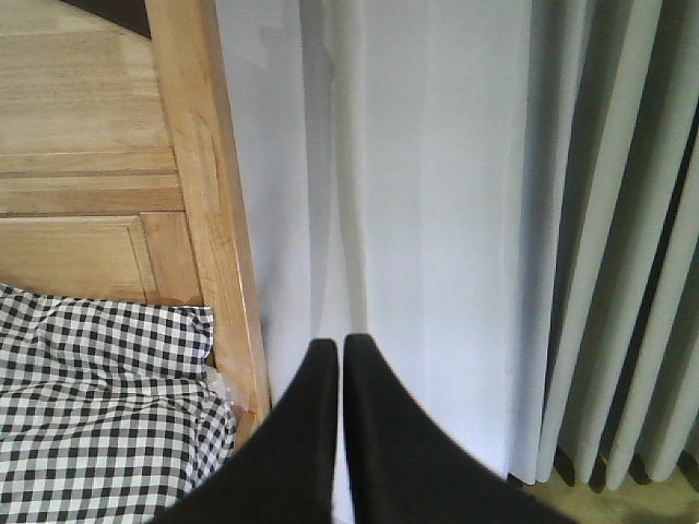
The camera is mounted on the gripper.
Give the depth of the surface at 520,314 relative to the camera.
A: 96.0 centimetres B: 180.6 centimetres C: 639.3 centimetres D: 339.7 centimetres
Answer:
A
Out of the surface at 588,325 and the surface at 427,498, which one is the farther away?
A: the surface at 588,325 B: the surface at 427,498
Answer:
A
Need the farther of the surface at 488,103 and the surface at 322,269 from the camera.
A: the surface at 322,269 B: the surface at 488,103
Answer:
A
Distance of the surface at 326,213 from camera < 40 centimetres?
A: No B: Yes
Answer:
A
